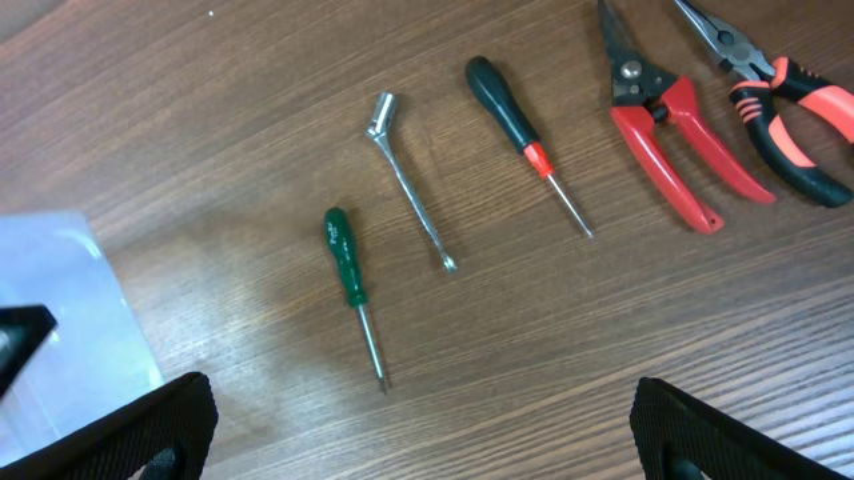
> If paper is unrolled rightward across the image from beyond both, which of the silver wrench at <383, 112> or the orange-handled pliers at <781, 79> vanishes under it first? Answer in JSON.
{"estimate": "the silver wrench"}
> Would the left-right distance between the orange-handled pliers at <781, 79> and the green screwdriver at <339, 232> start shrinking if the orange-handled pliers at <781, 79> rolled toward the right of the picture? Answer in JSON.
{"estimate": "no"}
